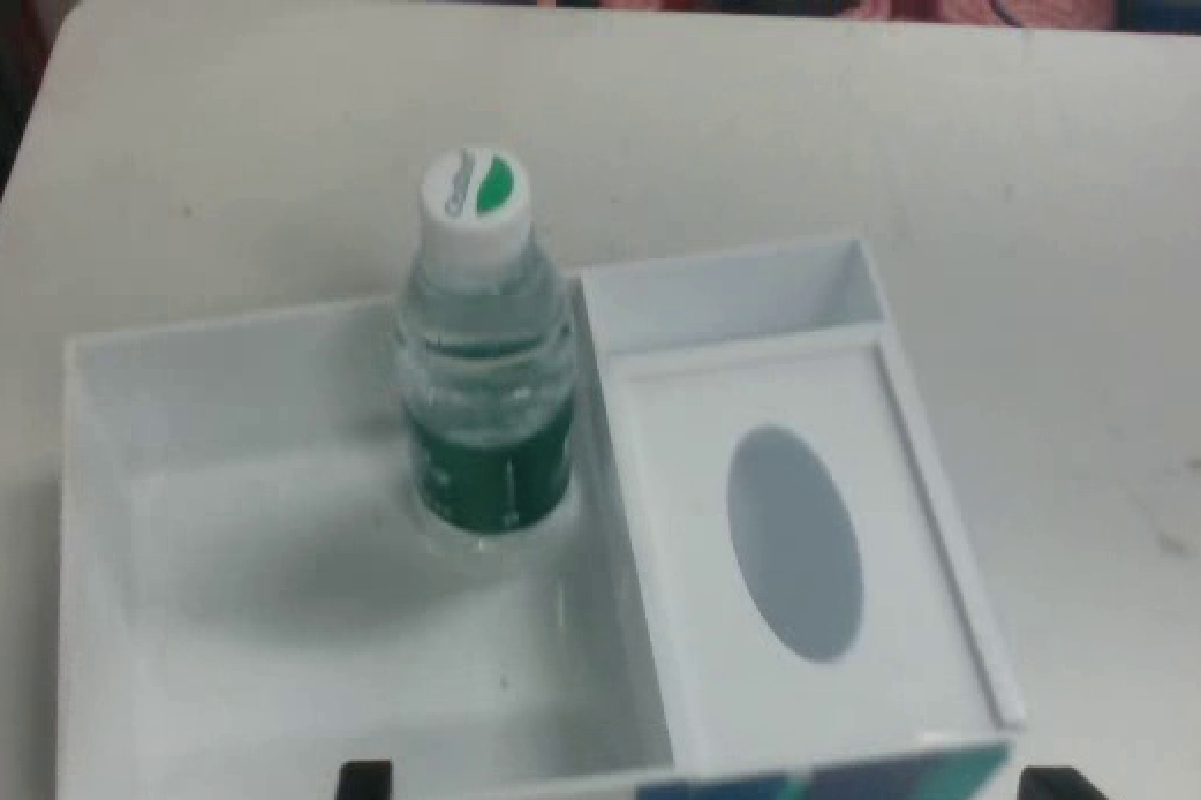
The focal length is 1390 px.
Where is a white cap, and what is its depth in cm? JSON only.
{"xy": [476, 185], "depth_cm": 39.6}
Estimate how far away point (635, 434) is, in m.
0.494
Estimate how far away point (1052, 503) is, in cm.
55.4
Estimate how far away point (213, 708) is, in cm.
53.3
